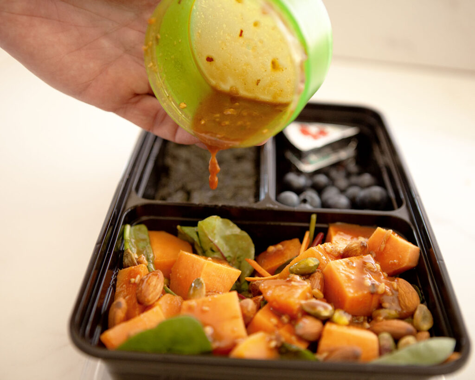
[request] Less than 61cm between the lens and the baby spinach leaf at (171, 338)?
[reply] Yep
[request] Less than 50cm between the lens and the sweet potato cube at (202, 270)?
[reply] Yep
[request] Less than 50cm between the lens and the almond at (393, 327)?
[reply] Yep
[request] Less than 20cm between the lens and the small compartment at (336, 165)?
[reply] Nope
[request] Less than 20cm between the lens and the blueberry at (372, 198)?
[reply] Nope
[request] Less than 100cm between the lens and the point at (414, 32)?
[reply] Yep
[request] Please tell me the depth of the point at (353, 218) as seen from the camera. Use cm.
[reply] 34.3cm
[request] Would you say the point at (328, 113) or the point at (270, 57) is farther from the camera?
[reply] The point at (328, 113)
